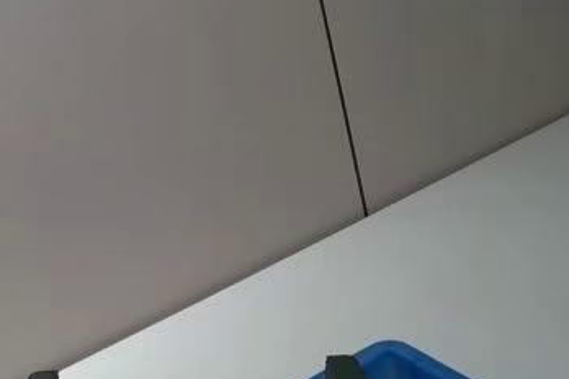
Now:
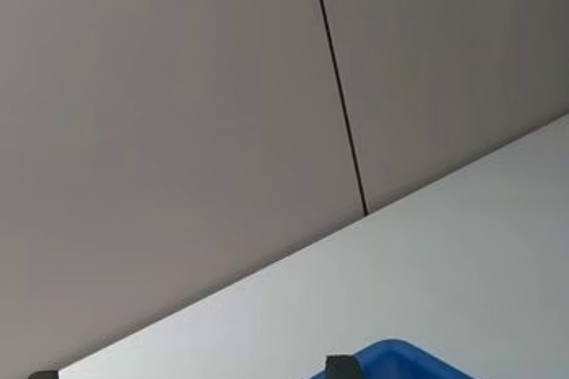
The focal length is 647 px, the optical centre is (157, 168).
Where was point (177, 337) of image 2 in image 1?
[177, 338]
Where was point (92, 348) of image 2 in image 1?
[92, 349]
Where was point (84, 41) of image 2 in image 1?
[84, 42]
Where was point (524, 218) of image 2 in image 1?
[523, 219]
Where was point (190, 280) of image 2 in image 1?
[190, 281]
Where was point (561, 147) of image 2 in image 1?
[561, 149]
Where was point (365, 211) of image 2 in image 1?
[365, 212]
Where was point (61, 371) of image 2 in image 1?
[61, 371]
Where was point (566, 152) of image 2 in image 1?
[566, 154]
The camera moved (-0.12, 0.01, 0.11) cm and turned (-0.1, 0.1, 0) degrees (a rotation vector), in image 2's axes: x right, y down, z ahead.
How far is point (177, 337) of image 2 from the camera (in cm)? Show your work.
Match in image 1: (177, 338)
Lens distortion: small
Without the rotation = (177, 338) rotated by (0.1, -0.1, 0) degrees = (176, 337)
Parallax in x = 176 − 177 = -1 px, too small to triangulate
Depth ≈ 56.0 cm
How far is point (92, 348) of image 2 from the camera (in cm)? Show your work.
Match in image 1: (92, 349)
Lens distortion: small
Without the rotation = (92, 349) rotated by (0.1, -0.1, 0) degrees = (91, 348)
Parallax in x = 91 − 92 = -1 px, too small to triangulate
Depth ≈ 58.4 cm
